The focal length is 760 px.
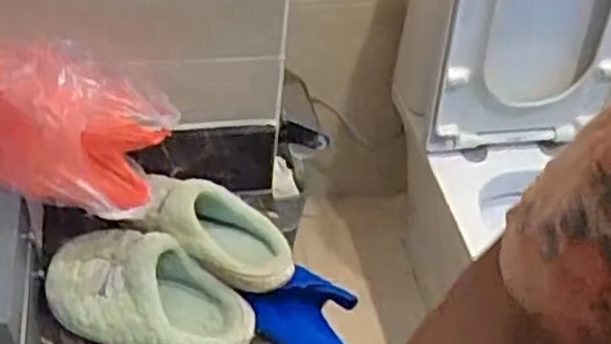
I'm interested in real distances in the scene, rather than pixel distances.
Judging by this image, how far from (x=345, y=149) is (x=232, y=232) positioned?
0.714 m

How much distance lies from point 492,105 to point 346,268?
494 mm

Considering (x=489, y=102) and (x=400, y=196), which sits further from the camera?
(x=400, y=196)

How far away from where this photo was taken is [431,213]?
145.6 cm

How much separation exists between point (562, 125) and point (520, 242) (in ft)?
3.227

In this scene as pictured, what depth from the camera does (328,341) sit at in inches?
30.32

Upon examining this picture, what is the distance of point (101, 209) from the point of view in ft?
2.230

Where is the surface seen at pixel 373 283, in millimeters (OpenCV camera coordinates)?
(133, 219, 1493)

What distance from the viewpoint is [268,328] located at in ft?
2.462

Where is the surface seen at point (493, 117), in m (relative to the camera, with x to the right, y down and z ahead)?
(0.308, -0.089, 1.254)

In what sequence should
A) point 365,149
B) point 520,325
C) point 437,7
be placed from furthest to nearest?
1. point 365,149
2. point 437,7
3. point 520,325

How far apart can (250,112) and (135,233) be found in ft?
0.614

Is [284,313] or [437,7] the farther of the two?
[437,7]

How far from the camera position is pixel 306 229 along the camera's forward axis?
4.888ft

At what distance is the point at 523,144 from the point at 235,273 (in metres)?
0.714

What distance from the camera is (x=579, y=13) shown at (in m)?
1.162

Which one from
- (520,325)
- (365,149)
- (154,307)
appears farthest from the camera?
(365,149)

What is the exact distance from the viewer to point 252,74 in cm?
80.5

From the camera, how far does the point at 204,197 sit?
771 mm

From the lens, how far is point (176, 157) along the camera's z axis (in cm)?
83.0

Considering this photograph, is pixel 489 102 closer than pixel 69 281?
No

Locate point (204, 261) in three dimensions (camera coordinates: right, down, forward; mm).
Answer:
(-100, 88, 744)

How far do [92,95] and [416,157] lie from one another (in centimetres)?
84.2
